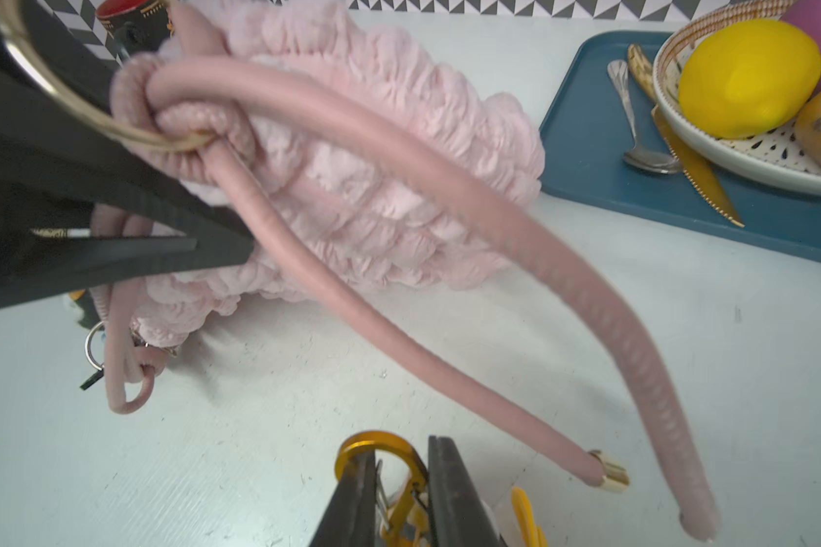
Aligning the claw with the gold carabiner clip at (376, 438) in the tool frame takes 0.003 m to the left and 0.006 m up.
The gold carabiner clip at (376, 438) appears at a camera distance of 0.091 m.
